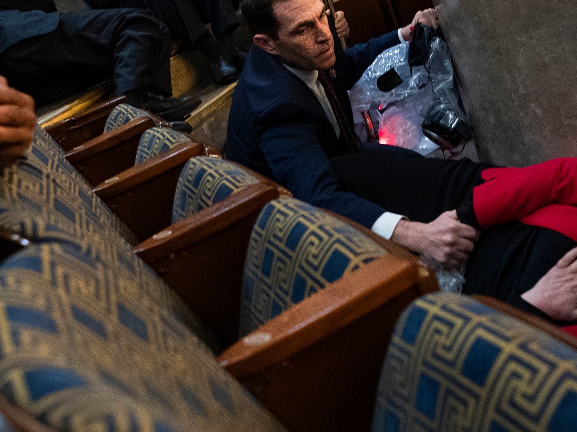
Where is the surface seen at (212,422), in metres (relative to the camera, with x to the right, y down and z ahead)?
(-0.06, 0.16, 0.61)

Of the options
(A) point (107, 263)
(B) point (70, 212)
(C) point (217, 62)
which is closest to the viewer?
(A) point (107, 263)

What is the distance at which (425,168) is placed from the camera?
1.72 meters

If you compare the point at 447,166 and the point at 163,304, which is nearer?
the point at 163,304

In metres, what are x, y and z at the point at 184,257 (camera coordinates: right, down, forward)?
(-0.16, 0.06, 1.17)

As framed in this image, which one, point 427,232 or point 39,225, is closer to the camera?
point 39,225

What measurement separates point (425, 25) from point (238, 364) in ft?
4.73

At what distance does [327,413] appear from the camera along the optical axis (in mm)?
890

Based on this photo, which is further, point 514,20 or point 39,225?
point 514,20

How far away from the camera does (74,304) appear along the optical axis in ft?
1.99

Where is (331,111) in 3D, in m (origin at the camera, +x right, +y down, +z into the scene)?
(0.11, -0.27, 2.01)

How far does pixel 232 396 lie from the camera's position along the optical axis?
0.72 m

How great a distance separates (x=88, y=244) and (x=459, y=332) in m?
0.40

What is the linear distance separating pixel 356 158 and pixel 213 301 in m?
0.65

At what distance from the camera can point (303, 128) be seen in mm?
1834

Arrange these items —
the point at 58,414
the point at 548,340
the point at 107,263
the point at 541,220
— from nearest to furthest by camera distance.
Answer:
1. the point at 58,414
2. the point at 548,340
3. the point at 107,263
4. the point at 541,220

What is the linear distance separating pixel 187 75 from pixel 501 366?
2634 millimetres

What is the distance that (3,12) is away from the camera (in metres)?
2.77

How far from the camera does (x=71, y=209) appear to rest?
1.03 meters

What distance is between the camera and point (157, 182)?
151cm

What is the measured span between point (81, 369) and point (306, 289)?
0.51 meters

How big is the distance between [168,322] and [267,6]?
1.32 meters

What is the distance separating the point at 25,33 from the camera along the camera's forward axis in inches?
106
